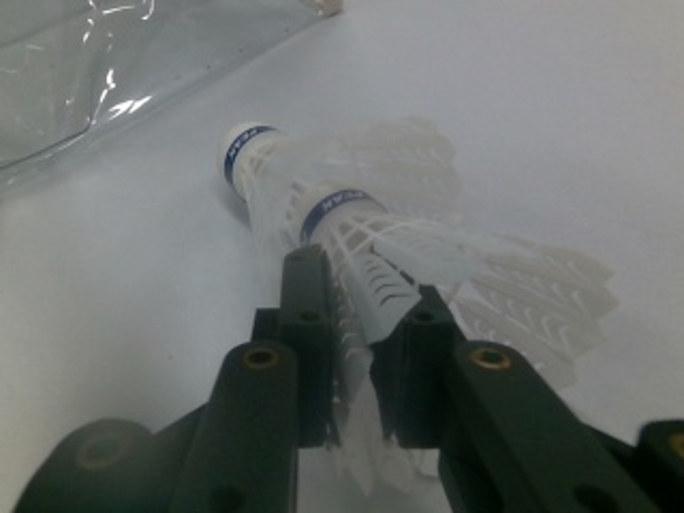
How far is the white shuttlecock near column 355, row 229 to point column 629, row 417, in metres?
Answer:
0.084 metres
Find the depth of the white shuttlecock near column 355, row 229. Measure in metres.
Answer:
0.111 metres
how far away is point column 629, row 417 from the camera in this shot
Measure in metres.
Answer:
0.122 metres
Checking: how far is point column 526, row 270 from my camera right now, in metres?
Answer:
0.125 metres
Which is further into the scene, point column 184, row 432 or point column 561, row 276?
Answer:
point column 561, row 276
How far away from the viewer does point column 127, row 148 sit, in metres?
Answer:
0.186 metres
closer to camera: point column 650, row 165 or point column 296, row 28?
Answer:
point column 650, row 165
